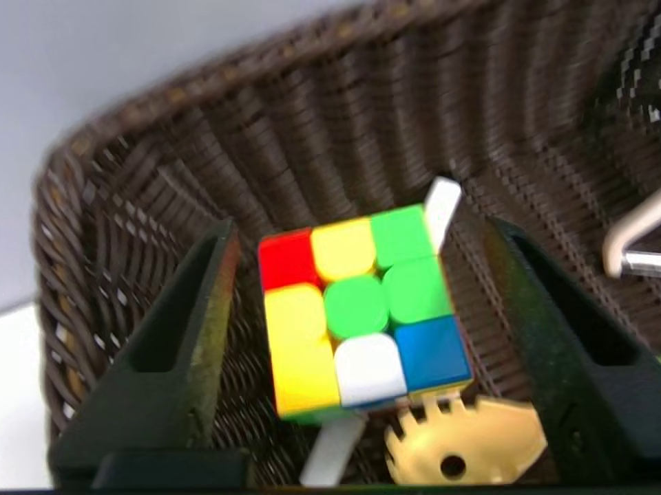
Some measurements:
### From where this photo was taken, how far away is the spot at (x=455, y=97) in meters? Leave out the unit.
0.185

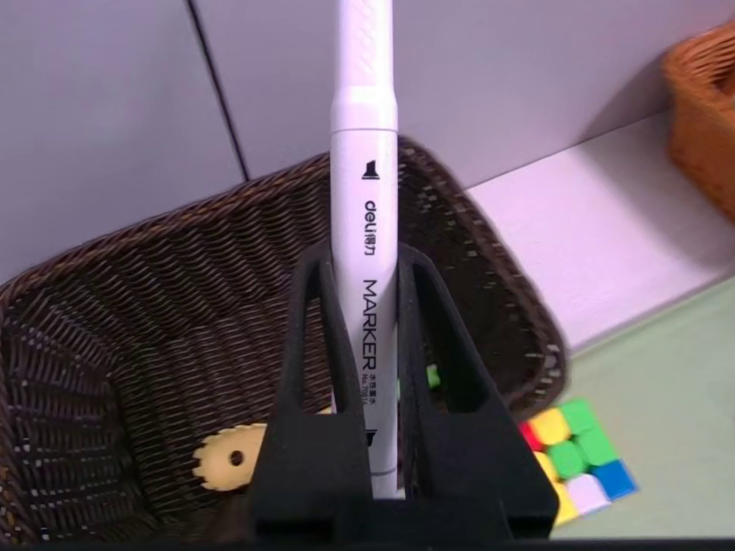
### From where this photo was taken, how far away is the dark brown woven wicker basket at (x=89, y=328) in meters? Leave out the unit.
0.322

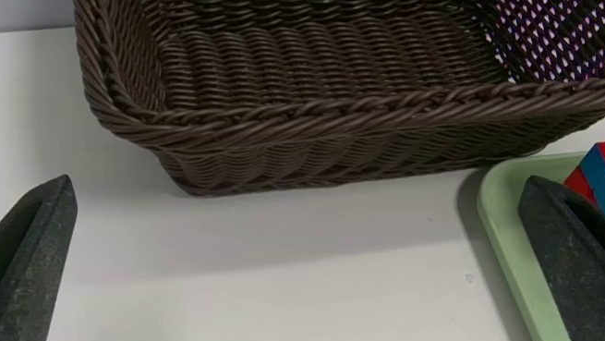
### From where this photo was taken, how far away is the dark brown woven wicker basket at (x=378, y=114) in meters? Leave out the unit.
0.263

